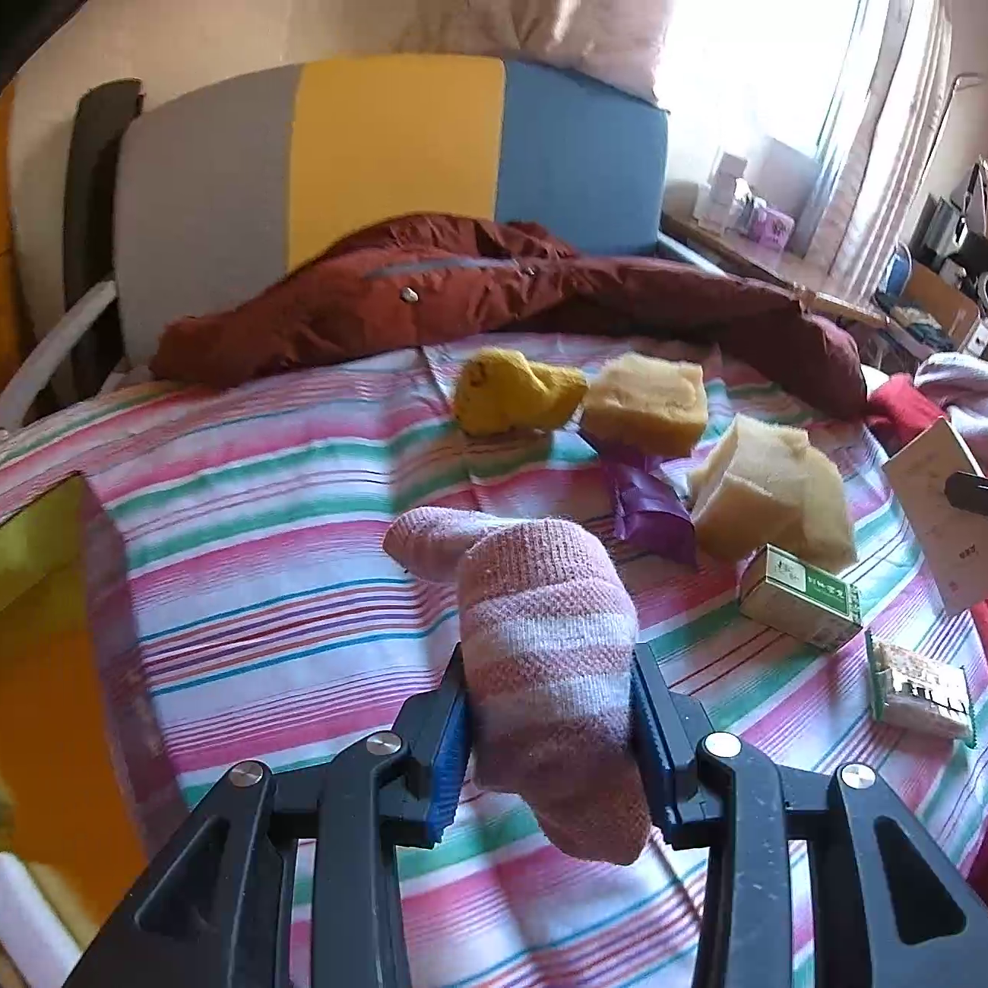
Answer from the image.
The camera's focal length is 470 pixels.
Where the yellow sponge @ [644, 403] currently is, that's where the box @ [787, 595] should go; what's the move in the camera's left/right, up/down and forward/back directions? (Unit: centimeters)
left by 7.0 cm / up by 10.5 cm / forward by 3.4 cm
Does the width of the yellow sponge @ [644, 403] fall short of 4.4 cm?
no
